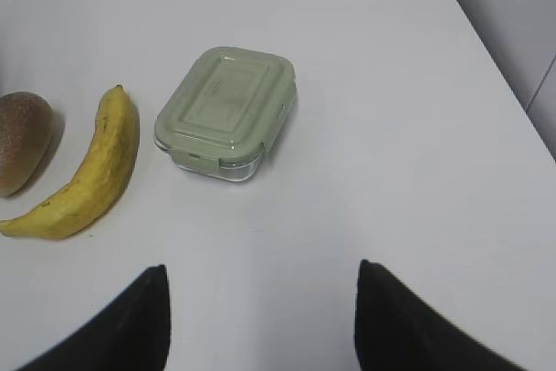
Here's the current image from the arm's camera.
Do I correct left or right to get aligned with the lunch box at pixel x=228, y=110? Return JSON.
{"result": "left"}
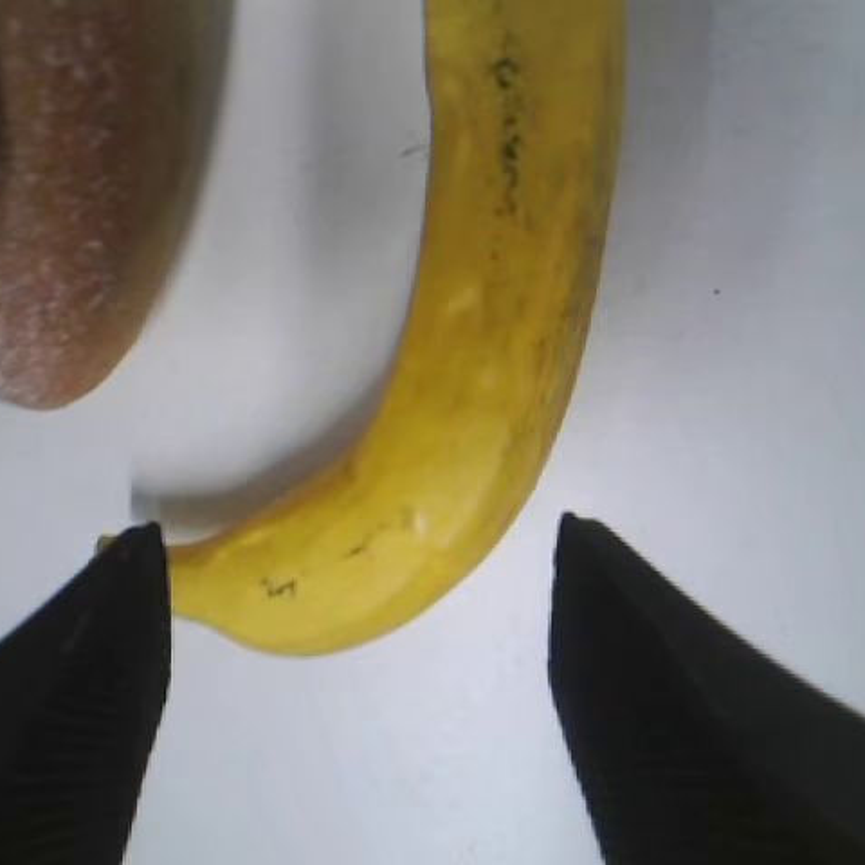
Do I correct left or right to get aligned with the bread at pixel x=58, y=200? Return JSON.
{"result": "left"}
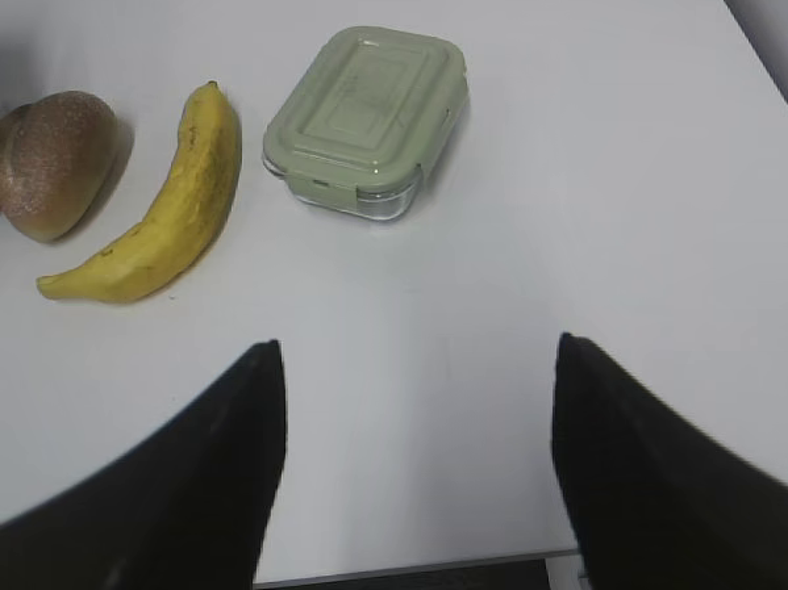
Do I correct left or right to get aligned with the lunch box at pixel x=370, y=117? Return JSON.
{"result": "left"}
